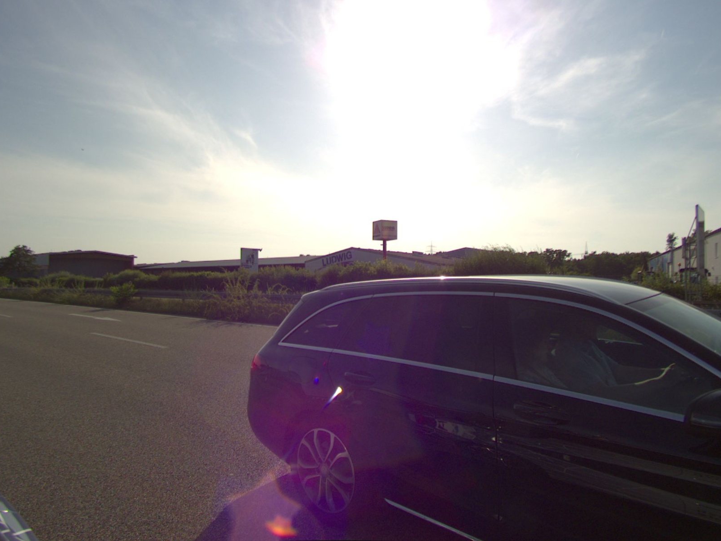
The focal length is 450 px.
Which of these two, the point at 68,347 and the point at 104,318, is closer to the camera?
the point at 68,347

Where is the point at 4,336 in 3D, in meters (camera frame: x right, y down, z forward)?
(-9.18, 1.66, 11.23)

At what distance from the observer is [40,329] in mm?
12993

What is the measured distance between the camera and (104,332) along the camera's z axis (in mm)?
12193

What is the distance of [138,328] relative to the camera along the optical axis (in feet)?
42.0

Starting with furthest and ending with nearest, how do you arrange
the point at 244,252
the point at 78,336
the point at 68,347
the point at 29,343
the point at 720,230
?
the point at 244,252 > the point at 720,230 > the point at 78,336 > the point at 29,343 > the point at 68,347

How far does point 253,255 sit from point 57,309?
48.4 m

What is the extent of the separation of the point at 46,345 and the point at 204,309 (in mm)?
7359

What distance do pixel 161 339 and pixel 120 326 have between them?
3.97 m

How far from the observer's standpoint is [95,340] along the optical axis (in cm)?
1031

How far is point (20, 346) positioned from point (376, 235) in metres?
41.4

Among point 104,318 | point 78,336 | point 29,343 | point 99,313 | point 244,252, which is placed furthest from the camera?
point 244,252

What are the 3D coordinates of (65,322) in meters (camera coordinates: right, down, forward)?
(-10.03, 1.72, 14.91)

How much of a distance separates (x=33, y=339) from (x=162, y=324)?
135 inches

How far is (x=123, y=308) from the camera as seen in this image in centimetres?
2010

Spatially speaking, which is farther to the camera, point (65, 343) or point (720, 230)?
point (720, 230)

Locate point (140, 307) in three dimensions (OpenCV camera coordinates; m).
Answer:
(-9.71, 1.58, 19.50)

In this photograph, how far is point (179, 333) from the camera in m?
11.6

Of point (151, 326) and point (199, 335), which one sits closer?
point (199, 335)

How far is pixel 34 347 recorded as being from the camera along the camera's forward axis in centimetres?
951

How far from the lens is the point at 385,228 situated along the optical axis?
49.2 metres

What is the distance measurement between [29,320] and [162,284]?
50.5m

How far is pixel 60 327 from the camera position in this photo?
13.3 meters
